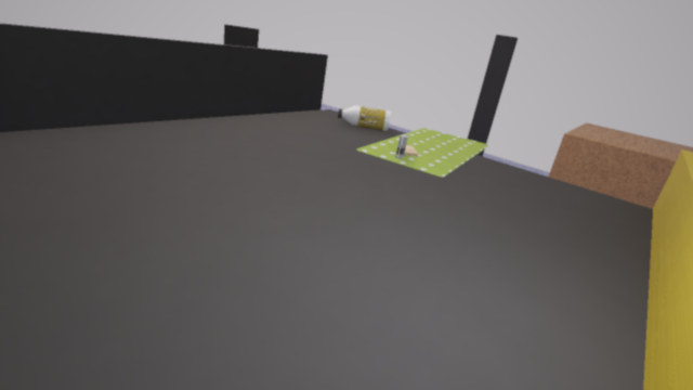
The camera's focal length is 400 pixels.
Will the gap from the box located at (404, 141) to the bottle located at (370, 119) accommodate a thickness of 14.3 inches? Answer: no
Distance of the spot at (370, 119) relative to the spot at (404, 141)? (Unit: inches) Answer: 11.1
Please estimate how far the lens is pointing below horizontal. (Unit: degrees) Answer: 22
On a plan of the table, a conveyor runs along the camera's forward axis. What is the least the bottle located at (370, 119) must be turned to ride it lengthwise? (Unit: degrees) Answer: 88
